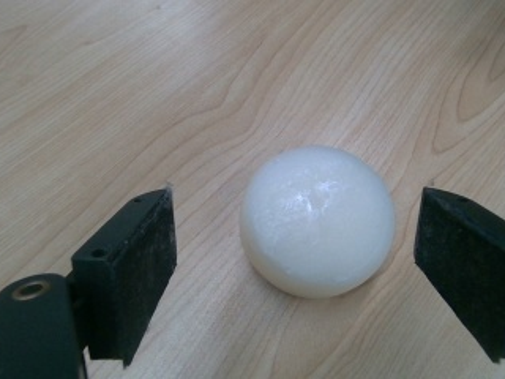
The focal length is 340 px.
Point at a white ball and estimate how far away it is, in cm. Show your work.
Position in the image: (317, 221)
Endpoints: (240, 221), (393, 221)
Span in the image = 393 − 240 = 153 px
True span ≈ 6.2 cm
Distance from the camera = focal length × true span ÷ span in the image = 340 × 6.2 ÷ 153 = 13.8 cm
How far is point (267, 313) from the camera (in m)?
0.156
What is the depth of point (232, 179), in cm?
18.6
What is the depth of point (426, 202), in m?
0.093
